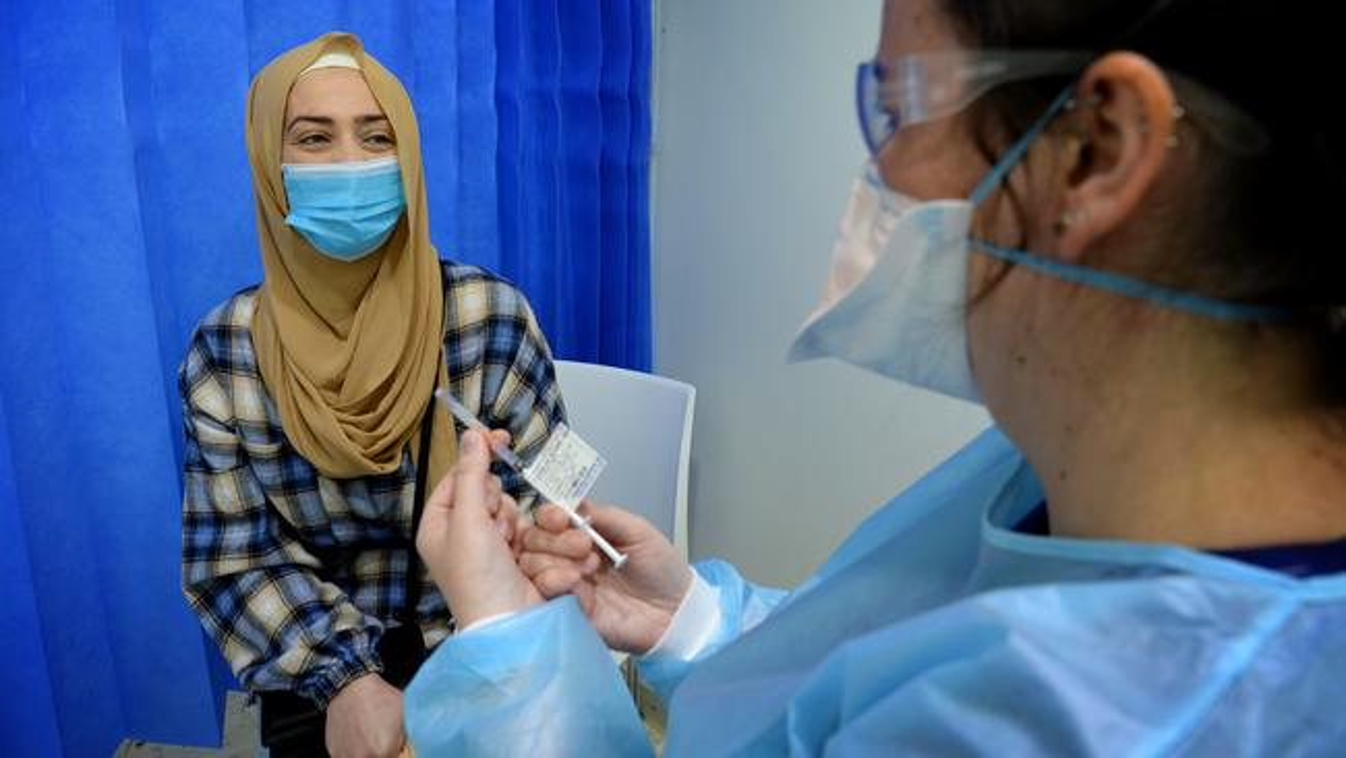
Question: Give me a length estimate for the syringe at (522, 471). Reply in plain English.
Answer: End to end, the syringe at (522, 471) spans about 12.5 cm.

